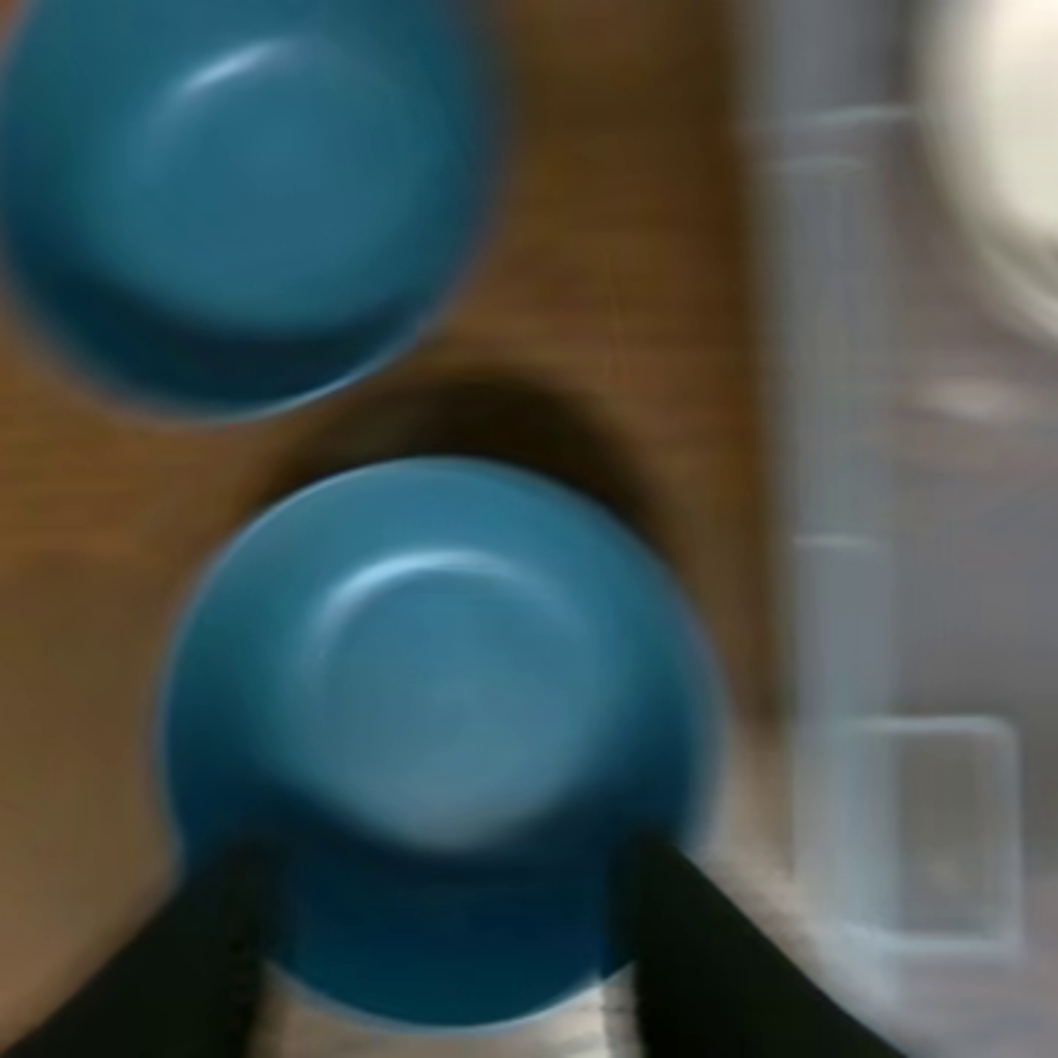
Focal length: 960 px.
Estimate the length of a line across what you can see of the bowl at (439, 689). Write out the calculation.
Physical size ≈ 16.7 cm
Opposite edges: (287, 968), (580, 497)
Apparent size = √((580 − 287)² + (968 − 497)²) = 555 px
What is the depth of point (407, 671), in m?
0.344
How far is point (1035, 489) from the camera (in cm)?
31.5
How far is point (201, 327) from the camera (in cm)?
35.0
